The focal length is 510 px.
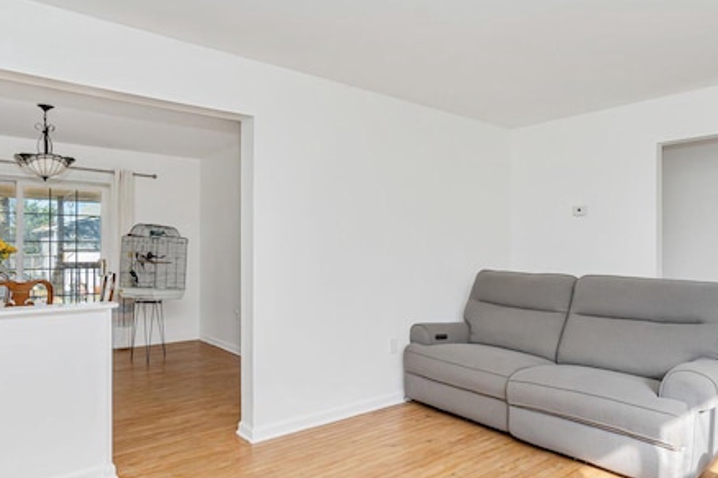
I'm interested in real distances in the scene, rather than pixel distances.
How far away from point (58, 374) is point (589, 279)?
354 cm

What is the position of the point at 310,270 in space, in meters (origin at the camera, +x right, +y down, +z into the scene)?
(-0.34, 0.23, 3.57)

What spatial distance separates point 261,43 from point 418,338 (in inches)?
97.2

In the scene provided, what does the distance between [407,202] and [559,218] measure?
1571mm

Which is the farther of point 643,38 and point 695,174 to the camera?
point 695,174

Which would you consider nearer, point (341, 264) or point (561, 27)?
point (561, 27)

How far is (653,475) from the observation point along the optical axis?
8.48ft

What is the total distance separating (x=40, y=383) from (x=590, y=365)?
3333 millimetres

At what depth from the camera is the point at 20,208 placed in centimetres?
555

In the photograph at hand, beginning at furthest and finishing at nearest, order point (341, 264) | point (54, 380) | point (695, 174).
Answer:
point (695, 174) > point (341, 264) > point (54, 380)

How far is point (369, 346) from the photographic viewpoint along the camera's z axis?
154 inches

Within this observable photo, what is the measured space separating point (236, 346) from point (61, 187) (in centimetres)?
273

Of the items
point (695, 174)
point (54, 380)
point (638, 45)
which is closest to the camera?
point (54, 380)

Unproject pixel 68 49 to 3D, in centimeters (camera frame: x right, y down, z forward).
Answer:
(-149, -97, 260)

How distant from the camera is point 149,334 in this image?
6312 millimetres

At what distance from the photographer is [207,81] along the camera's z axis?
122 inches

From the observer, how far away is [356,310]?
3.82 m

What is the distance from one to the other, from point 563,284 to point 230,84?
2837 mm

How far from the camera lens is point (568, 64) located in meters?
3.38

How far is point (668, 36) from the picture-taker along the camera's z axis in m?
2.94

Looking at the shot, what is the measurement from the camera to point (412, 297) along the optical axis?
13.8ft

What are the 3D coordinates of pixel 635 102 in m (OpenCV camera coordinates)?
(2.24, -1.11, 4.21)
